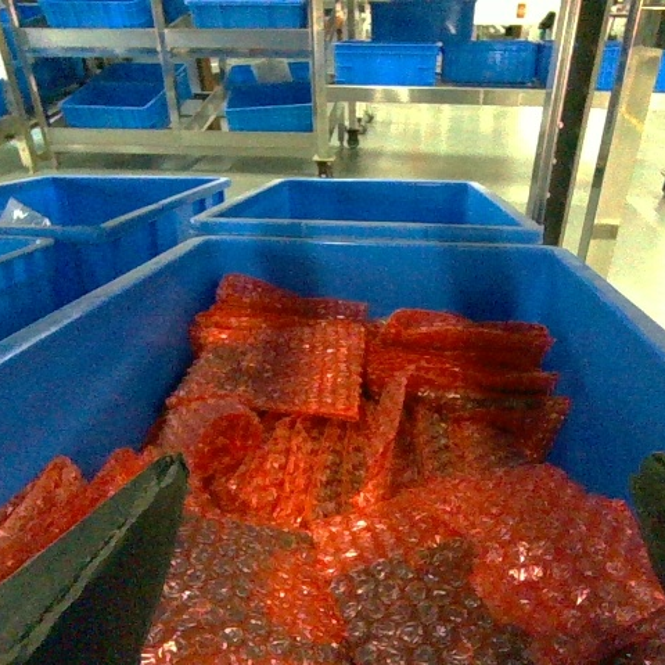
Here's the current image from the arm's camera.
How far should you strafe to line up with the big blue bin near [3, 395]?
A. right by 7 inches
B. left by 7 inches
B
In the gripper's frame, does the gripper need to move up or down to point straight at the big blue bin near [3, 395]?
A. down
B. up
A
